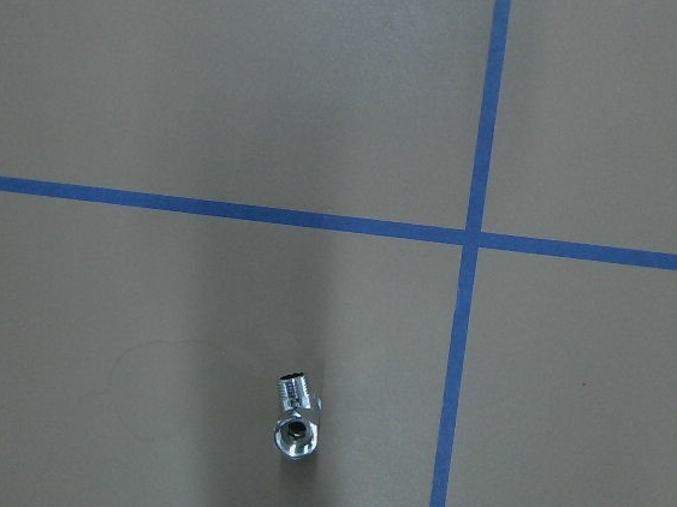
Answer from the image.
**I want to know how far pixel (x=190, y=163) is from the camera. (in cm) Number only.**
36.8

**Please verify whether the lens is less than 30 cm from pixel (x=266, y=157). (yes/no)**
no

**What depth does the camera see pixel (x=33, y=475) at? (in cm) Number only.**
38.4

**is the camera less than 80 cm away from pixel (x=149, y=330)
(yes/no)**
yes

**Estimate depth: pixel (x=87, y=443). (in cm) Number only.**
38.1

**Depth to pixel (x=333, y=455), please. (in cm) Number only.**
37.2

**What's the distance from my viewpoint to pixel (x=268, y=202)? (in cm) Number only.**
36.7

